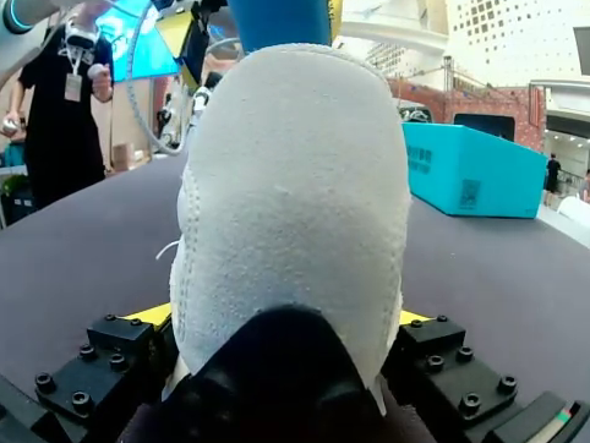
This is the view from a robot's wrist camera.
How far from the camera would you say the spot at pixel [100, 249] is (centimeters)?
19.1 centimeters.
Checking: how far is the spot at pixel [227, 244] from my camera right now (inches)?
2.1 inches.
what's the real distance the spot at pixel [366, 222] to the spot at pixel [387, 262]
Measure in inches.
0.5 inches.
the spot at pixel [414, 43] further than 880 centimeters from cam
No.
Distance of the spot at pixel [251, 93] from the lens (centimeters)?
5.3 centimeters.
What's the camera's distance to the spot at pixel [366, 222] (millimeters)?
54 millimeters.
